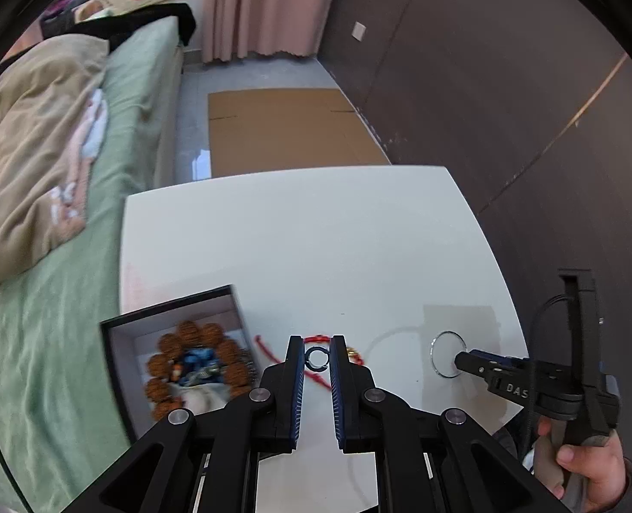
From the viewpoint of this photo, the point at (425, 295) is 0.26 meters away.
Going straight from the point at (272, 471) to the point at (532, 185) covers 0.74 meters.
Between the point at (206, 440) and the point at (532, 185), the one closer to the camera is the point at (206, 440).
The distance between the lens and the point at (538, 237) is 0.49 meters.
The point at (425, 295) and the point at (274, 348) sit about 0.16 meters from each other.
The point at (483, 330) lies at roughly 0.26 meters from the camera.
